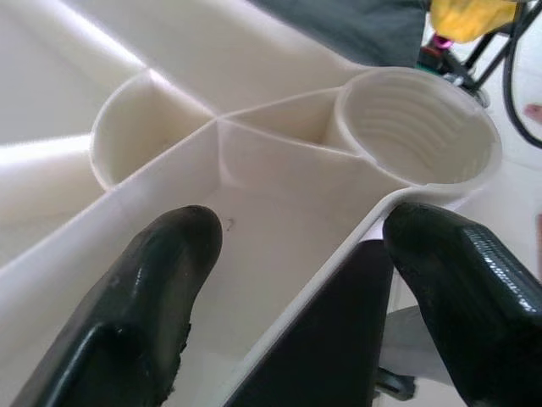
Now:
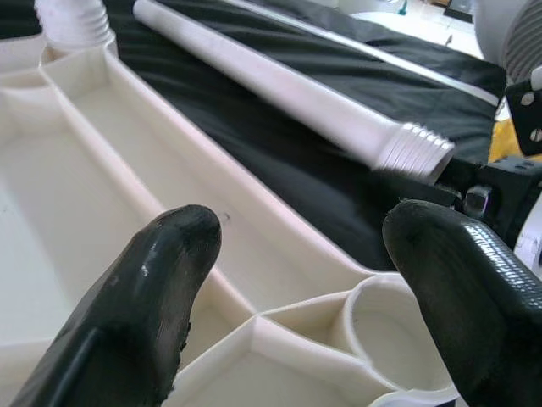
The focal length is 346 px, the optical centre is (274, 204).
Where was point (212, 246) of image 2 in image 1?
on the gripper
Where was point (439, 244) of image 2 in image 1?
on the gripper
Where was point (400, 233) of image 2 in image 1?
on the gripper
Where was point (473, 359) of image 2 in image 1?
on the gripper
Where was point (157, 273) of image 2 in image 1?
on the gripper
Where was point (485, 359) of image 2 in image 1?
on the gripper
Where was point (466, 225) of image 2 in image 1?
on the gripper
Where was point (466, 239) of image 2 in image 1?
on the gripper
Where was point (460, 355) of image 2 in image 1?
on the gripper
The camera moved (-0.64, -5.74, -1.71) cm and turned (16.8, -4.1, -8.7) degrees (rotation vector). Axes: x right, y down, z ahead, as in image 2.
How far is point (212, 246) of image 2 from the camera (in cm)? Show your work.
Match in image 1: it moves with the camera, so can't triangulate
Estimated depth ~ 9.6 cm
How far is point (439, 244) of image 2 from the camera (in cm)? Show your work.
Match in image 1: it moves with the camera, so can't triangulate
Estimated depth ~ 7.4 cm
